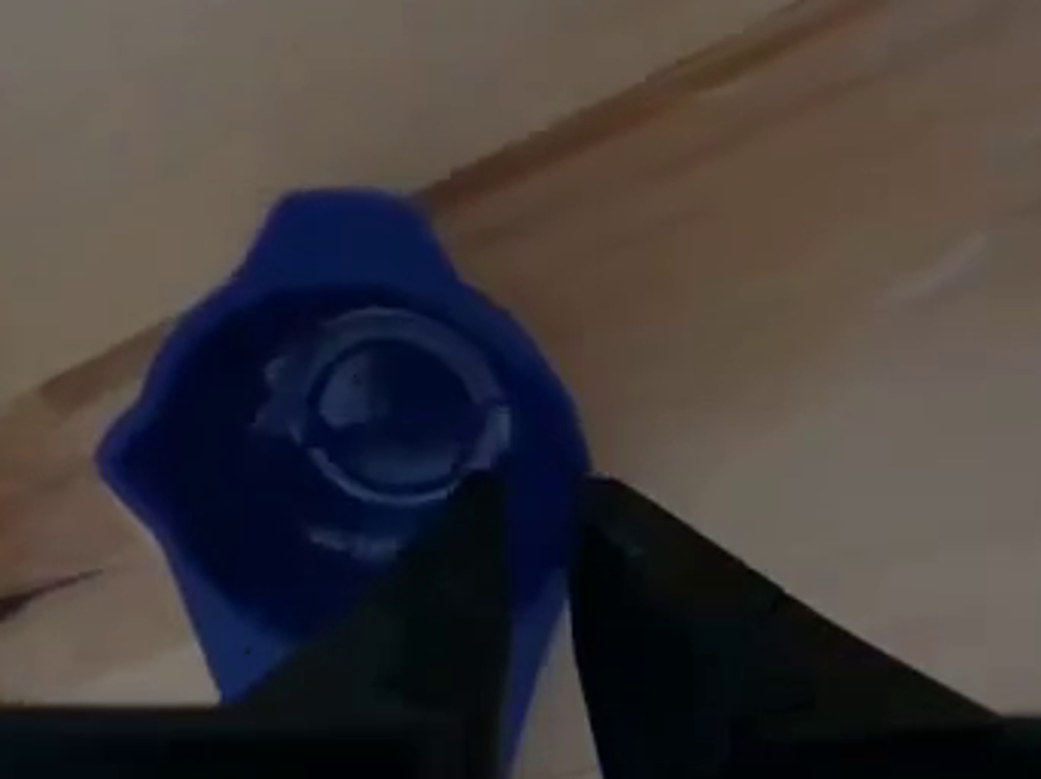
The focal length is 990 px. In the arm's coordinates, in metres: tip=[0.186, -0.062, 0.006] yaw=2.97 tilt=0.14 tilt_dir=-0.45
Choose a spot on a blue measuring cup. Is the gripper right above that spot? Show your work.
Blue measuring cup: pixel (345, 418)
Where the gripper would land: (556, 442)
Error right in the image ≈ -0.026 m
Error up in the image ≈ 0.005 m
Image right, in the arm's axes = (cos(yaw), sin(yaw)) = (cos(2.97), sin(2.97)) = (-0.985, 0.171)
Image up, in the arm's axes = (-sin(yaw), cos(yaw)) = (-0.171, -0.985)
Move = error right * image right + error up * image up = -0.026 * (-0.985, 0.171) + 0.005 * (-0.171, -0.985) = (0.025, -0.009) m
Target = tip + move = (0.186, -0.062) + (0.025, -0.009) = (0.211, -0.071) m
Length of the move = sqrt(0.025^2 + (-0.009)^2) = 0.027 m
Lined up (within 0.02 m)? 0.027 >= 0.02, so no
